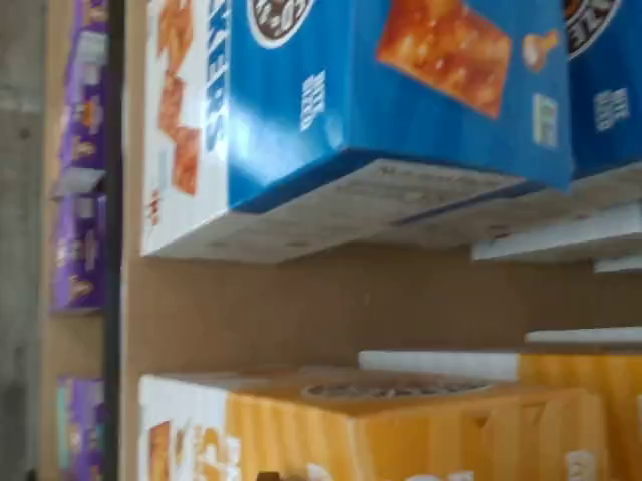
- the spot at pixel (433, 418) depth: 137 mm
- the spot at pixel (126, 448) depth from viewpoint: 297 mm
- additional distance the spot at pixel (25, 393) beyond the spot at pixel (121, 16): 556 mm
- the spot at pixel (449, 164) camera distance: 146 mm
- true distance the spot at pixel (121, 16) to the spot at pixel (623, 24): 282 mm
- the spot at pixel (623, 24) depth value: 210 mm
- the spot at pixel (544, 280) camera depth: 457 mm
